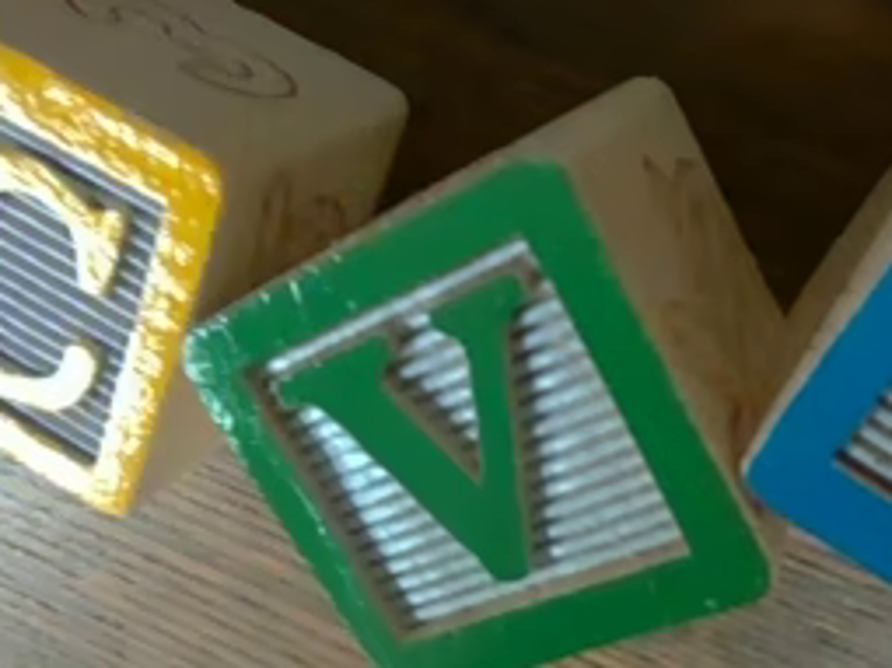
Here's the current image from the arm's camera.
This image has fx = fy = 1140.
Test: the green-faced cube seen at <480, 389> width greater than 20 millimeters? True or false?
True
